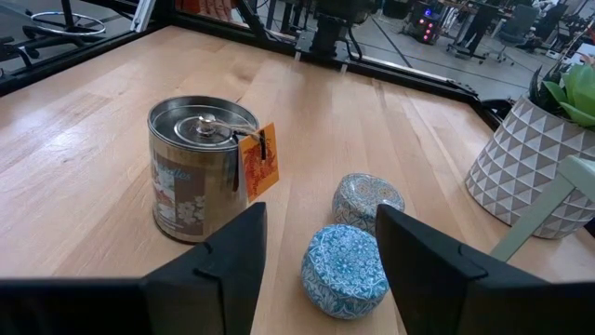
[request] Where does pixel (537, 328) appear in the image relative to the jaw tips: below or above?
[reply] below
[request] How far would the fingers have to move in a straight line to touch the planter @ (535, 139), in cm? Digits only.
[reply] 31.5
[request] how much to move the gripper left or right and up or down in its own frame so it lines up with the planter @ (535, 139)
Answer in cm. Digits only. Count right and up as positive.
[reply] (23.8, -2.8)
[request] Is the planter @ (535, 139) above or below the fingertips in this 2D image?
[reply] above
